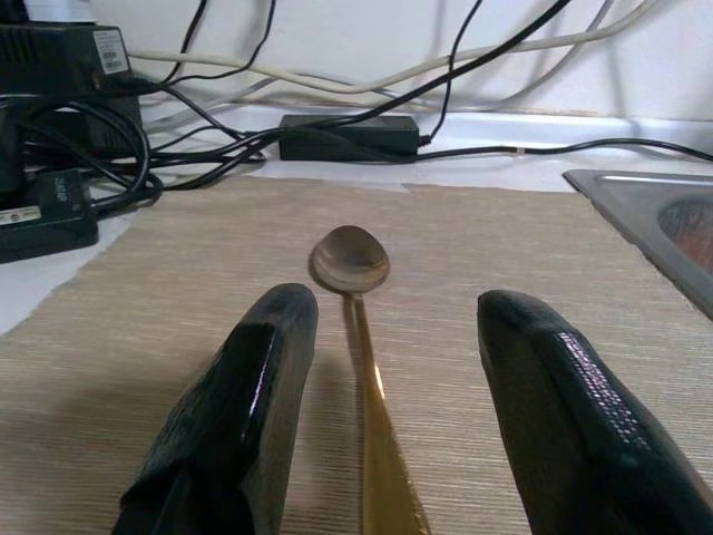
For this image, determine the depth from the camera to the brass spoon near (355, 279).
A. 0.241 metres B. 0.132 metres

A.

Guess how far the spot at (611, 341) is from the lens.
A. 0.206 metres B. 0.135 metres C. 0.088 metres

A.

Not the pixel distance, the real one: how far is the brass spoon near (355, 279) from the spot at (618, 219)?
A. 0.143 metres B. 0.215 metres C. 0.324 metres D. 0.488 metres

B.

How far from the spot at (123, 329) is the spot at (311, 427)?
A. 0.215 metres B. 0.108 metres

B.

